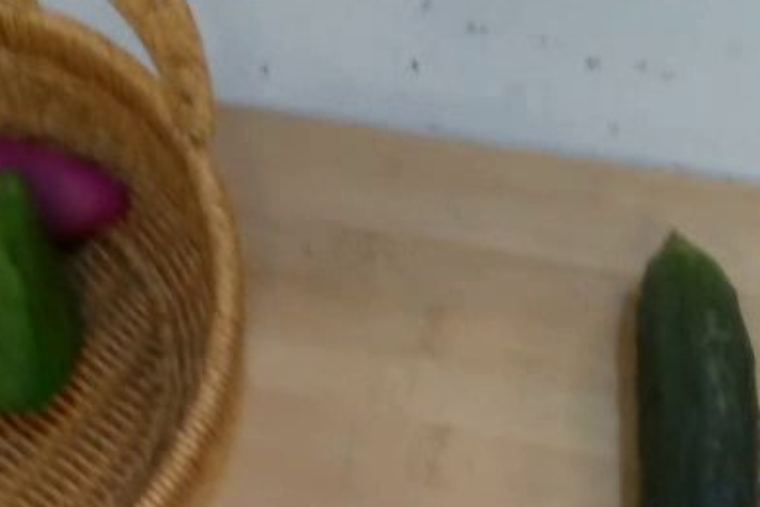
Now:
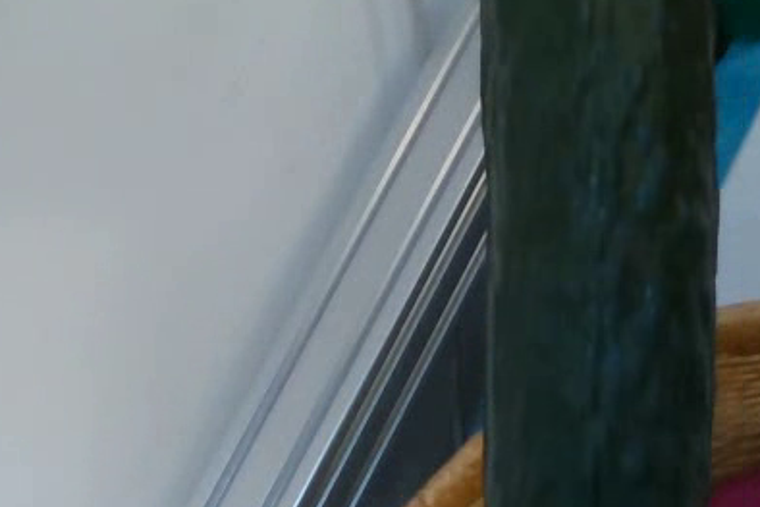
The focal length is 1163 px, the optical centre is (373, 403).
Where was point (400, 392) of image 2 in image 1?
out of view
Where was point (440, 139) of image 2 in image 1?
out of view
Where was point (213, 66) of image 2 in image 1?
out of view
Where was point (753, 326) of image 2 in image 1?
out of view
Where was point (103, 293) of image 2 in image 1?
out of view
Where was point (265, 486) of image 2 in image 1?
out of view
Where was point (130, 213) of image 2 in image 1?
out of view
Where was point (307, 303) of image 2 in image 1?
out of view
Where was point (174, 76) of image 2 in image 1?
out of view
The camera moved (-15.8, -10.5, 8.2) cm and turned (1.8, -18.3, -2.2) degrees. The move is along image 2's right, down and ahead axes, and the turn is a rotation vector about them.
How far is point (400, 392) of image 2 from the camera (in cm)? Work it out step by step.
In image 1: out of view, so can't triangulate
Depth ≈ 61.0 cm
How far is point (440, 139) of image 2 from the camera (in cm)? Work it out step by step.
In image 1: out of view, so can't triangulate
Depth ≈ 61.8 cm
